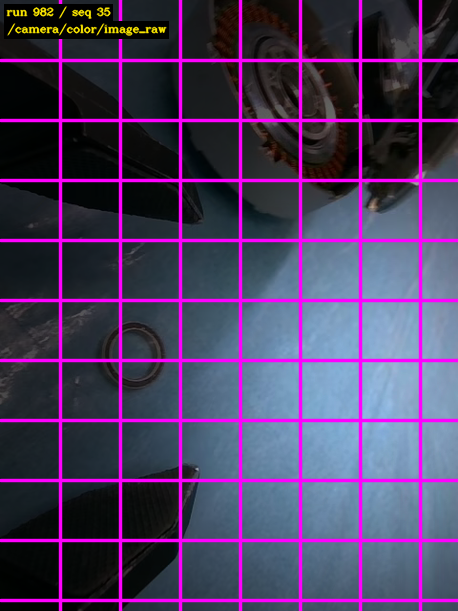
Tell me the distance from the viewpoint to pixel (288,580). It's roughly 0.137 meters from the lens.
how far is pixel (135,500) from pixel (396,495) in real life Just about 0.159 meters.
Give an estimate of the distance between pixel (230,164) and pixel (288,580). roughly 0.154 meters
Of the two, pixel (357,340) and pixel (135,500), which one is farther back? Pixel (357,340) is more distant.
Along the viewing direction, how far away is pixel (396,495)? 0.189 meters or so.
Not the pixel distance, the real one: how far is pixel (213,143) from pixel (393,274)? Estimated: 0.152 meters.
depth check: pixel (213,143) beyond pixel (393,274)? No
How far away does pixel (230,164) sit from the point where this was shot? Its depth is about 0.136 meters.
